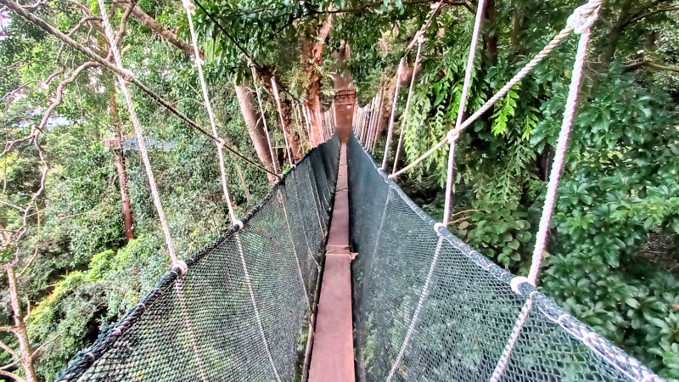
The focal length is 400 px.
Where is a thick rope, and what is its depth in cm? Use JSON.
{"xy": [406, 105], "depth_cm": 397.6}
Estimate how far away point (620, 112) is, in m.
2.859
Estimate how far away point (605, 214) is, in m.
2.942
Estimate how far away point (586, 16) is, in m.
2.148
